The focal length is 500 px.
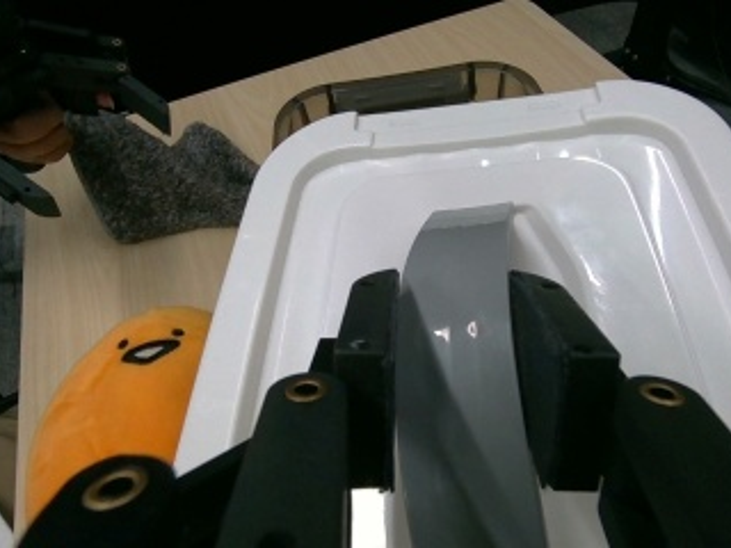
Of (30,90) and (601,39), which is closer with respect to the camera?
(30,90)

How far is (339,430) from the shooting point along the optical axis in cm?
6.0

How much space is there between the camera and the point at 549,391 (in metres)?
0.072

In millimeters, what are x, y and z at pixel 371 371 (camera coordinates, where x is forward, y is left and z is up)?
(71, -1, -14)

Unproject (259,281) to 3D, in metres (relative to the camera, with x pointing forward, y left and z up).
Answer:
(0.160, 0.033, -0.003)

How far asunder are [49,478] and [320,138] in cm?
19.3

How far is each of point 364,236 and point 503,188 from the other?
0.165 feet

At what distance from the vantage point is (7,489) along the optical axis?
16.17 inches

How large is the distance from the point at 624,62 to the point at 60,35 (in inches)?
62.94

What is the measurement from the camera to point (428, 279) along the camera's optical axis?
3.83 inches

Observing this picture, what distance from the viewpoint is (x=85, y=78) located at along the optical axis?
13.43 inches

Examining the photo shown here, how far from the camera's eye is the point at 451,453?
3.20 inches

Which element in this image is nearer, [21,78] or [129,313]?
[21,78]

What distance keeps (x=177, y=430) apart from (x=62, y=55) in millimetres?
266

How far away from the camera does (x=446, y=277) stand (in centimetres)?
9.6

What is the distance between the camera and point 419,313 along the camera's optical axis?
0.307 feet

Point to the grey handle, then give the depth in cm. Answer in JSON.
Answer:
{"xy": [464, 343], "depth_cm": 8.8}

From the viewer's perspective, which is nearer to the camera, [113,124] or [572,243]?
[572,243]
